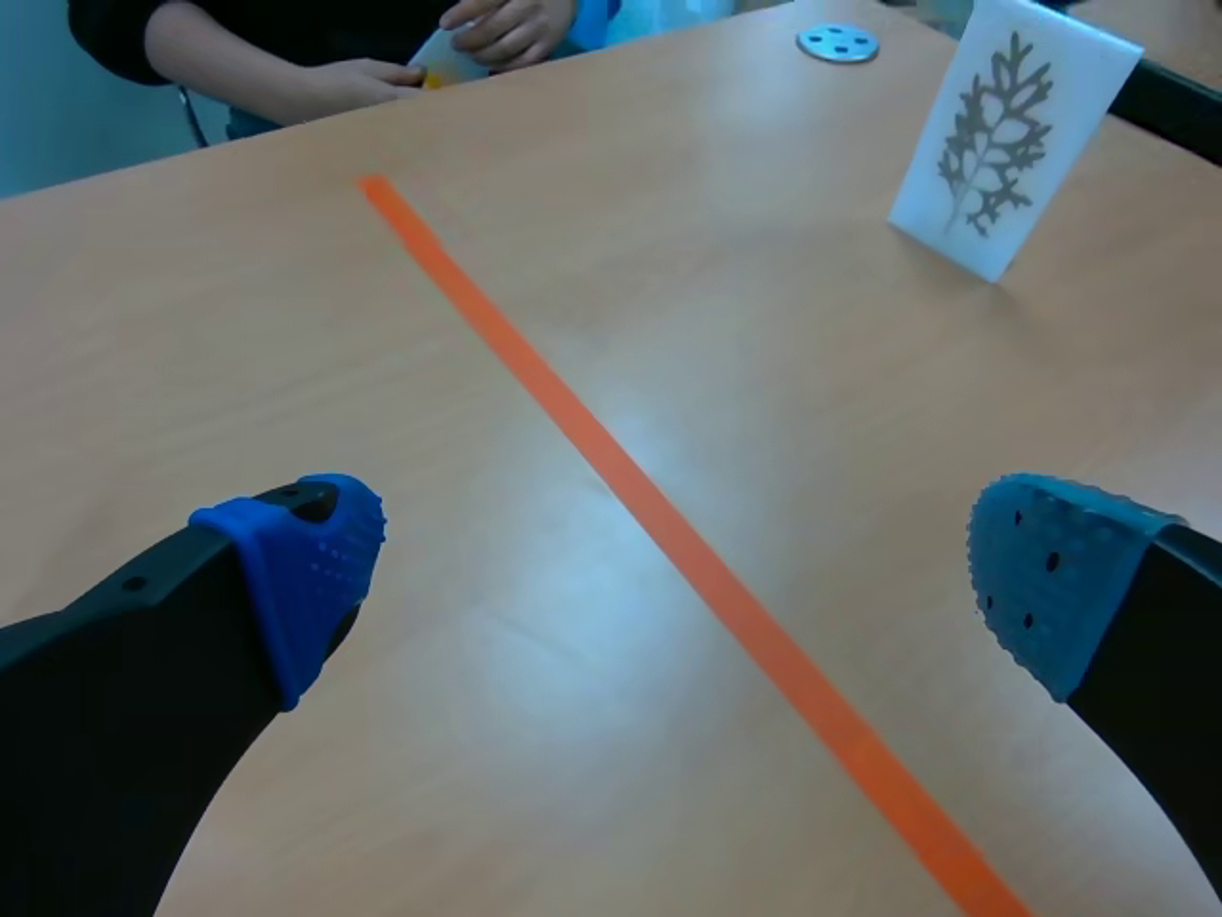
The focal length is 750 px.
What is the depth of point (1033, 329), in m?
0.464
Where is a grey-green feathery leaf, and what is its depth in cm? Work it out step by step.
Pixel: (993, 138)
Edge pixels: (954, 122), (1046, 150)
Size in the image = √((1046 − 954)² + (150 − 122)²) = 96 px
Physical size ≈ 5.7 cm
Distance from the camera = focal length × physical size ÷ size in the image = 750 × 5.7 ÷ 96 = 44.5 cm
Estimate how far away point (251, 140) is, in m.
0.543
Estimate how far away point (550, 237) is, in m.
0.490
